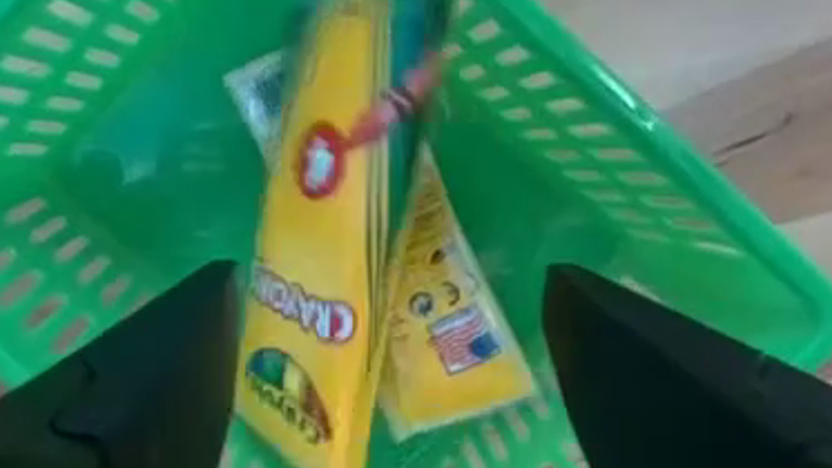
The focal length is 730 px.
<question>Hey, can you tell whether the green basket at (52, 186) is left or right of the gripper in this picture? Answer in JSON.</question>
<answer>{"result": "left"}</answer>
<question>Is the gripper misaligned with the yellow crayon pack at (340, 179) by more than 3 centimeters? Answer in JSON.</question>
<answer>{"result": false}</answer>
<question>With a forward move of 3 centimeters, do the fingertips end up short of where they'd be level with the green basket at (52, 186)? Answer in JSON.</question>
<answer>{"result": true}</answer>
